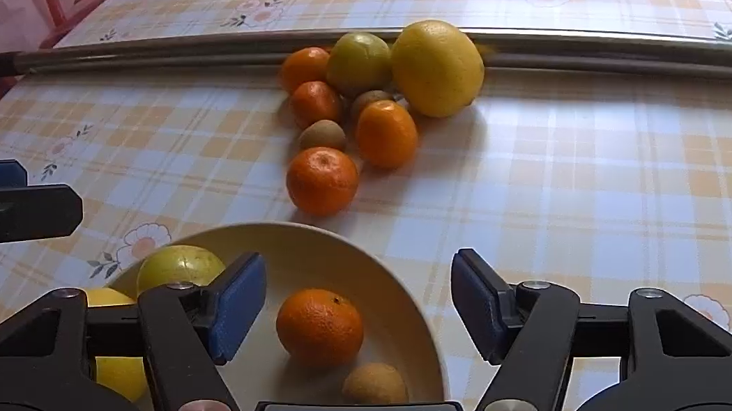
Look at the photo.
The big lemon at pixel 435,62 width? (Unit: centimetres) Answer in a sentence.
For the big lemon at pixel 435,62, the width is 5.3 cm.

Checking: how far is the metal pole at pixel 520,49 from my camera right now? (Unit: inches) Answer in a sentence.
Along the camera's viewing axis, the metal pole at pixel 520,49 is 13.1 in out.

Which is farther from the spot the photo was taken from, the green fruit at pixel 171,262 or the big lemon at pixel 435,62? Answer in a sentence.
Between the green fruit at pixel 171,262 and the big lemon at pixel 435,62, the greater distance from the camera belongs to the big lemon.

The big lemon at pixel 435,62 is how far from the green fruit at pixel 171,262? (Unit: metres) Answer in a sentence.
The vector from the green fruit at pixel 171,262 to the big lemon at pixel 435,62 has a length of 0.183 m.

